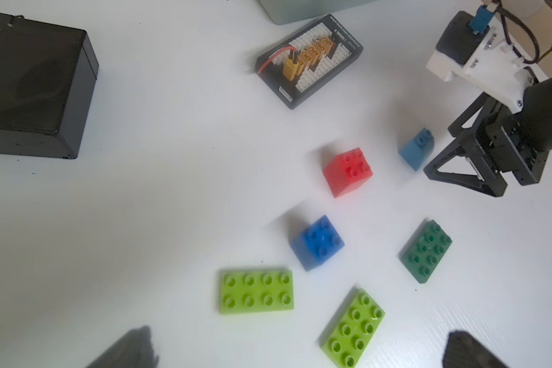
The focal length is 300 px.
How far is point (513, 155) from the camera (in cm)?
27.6
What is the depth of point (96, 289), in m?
0.23
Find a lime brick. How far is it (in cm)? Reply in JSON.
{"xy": [256, 290], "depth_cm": 26.2}
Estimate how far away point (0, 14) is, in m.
0.25
